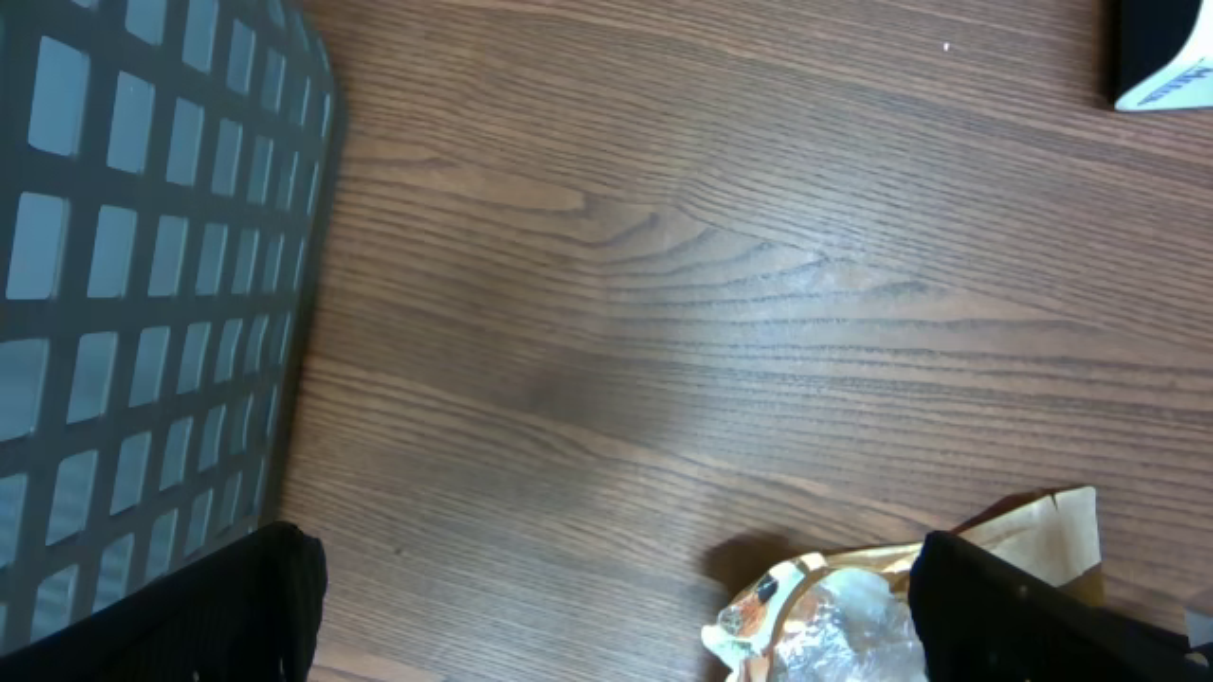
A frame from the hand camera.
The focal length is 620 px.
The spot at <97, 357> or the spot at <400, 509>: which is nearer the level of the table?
the spot at <400, 509>
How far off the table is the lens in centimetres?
33.3 centimetres
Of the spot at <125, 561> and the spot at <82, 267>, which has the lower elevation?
the spot at <125, 561>
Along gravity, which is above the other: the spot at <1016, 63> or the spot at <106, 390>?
the spot at <106, 390>
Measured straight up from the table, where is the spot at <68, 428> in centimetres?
17.1 centimetres
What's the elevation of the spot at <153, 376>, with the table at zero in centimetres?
13.8 centimetres
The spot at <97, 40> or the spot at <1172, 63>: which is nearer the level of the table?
the spot at <1172, 63>
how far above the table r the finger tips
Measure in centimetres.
24.0 centimetres
